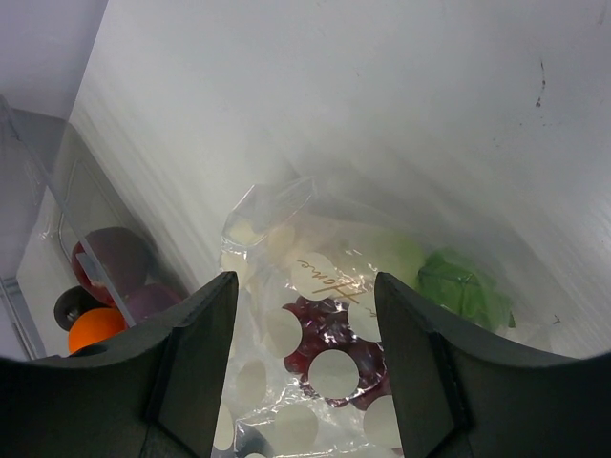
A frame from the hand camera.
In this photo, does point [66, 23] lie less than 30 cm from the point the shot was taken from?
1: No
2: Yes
1
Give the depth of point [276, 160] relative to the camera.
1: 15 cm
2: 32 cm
2
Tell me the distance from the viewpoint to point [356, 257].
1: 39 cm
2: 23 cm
2
